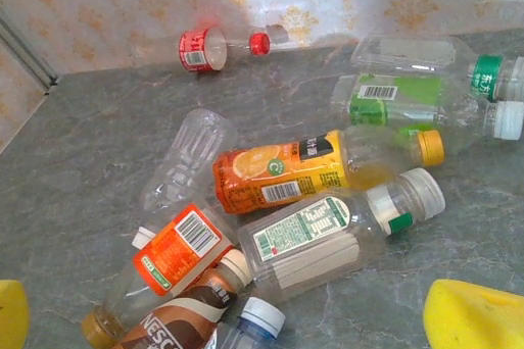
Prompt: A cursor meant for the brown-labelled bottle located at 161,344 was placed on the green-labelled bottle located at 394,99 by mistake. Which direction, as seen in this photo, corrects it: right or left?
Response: left

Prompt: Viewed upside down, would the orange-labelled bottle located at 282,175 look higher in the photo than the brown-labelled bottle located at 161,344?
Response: no

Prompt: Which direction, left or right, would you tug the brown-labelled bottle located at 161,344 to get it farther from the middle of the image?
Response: left

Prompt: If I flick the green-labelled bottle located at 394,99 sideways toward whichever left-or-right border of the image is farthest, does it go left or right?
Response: left

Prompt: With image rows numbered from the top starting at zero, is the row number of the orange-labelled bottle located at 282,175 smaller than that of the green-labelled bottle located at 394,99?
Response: no

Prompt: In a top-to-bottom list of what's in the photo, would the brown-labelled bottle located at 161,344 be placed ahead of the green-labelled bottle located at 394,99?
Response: no

